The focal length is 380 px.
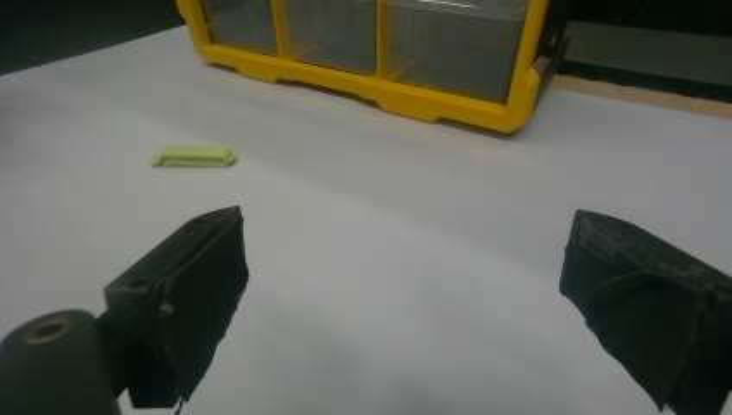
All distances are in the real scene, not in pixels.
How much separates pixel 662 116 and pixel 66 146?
0.523 m

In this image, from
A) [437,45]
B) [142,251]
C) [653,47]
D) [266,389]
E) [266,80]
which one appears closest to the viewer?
[266,389]

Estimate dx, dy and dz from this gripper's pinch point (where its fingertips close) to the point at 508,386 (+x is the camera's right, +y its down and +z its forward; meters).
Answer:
(0.051, 0.069, 0.044)

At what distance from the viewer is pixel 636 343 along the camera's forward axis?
7.1cm

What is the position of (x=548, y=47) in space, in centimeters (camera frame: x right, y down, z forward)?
(14.9, -13.0, 30.5)

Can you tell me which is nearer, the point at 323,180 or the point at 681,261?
the point at 681,261

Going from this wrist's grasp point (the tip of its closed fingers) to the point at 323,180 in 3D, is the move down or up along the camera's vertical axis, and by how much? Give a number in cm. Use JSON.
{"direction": "up", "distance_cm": 2.6}

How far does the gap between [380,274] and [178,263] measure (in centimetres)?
14.6

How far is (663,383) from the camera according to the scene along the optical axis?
0.065 metres

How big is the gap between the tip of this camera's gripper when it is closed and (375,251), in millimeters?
107

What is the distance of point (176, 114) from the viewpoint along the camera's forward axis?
1.188ft

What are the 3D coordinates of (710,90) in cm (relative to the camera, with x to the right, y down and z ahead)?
(141.9, -47.8, 153.5)

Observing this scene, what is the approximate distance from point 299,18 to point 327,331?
30.6 centimetres

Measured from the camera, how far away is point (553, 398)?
0.500ft

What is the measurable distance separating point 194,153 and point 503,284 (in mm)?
237

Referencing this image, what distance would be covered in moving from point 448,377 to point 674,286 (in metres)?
0.116

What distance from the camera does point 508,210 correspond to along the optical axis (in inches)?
9.52

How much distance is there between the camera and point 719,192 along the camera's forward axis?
0.248 meters

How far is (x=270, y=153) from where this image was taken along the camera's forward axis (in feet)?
0.998

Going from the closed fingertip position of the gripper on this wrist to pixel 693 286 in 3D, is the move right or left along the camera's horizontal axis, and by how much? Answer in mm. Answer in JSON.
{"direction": "right", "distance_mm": 44}

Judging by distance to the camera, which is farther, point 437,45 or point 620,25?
point 620,25

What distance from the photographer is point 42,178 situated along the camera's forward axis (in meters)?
0.283

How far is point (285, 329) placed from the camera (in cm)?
18.0

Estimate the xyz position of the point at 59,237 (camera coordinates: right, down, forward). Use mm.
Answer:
(-191, 19, 233)

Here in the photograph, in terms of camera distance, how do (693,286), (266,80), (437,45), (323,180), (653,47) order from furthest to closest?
(653,47), (266,80), (437,45), (323,180), (693,286)

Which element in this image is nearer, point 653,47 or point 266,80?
point 266,80

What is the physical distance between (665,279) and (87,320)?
0.316 ft
